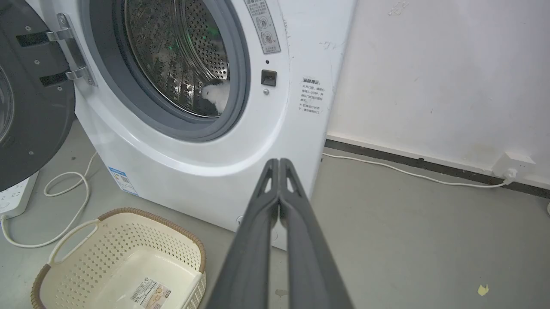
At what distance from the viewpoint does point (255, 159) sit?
1.288 ft

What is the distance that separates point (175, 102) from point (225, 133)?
0.22m

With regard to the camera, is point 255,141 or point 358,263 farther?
point 358,263

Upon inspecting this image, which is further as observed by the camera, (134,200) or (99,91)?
(134,200)

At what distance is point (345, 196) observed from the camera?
2.462 feet

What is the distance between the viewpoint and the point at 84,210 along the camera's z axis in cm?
66.7

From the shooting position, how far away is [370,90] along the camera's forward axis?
76.6cm

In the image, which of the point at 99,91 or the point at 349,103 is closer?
the point at 99,91

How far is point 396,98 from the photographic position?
74.6 centimetres

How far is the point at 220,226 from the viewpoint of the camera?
23.90 inches

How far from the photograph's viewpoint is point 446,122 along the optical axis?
28.79 inches

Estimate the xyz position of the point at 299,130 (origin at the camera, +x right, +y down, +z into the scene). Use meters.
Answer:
(0.039, -0.032, 0.321)

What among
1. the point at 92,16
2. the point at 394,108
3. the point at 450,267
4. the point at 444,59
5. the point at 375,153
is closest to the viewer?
the point at 92,16

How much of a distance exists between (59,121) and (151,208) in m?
0.36

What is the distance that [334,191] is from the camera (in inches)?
30.24

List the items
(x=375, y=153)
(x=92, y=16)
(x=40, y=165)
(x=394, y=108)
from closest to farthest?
(x=92, y=16) → (x=40, y=165) → (x=394, y=108) → (x=375, y=153)

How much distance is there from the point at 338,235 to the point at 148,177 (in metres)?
0.58

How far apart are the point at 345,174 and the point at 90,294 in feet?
2.74

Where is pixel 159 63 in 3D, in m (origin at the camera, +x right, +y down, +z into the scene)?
(-0.285, -0.219, 0.522)

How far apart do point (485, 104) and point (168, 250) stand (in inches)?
41.79

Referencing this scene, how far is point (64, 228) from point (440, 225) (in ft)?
3.86

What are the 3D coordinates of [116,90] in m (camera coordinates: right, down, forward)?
(-0.333, -0.128, 0.439)

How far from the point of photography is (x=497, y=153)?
73.2 cm
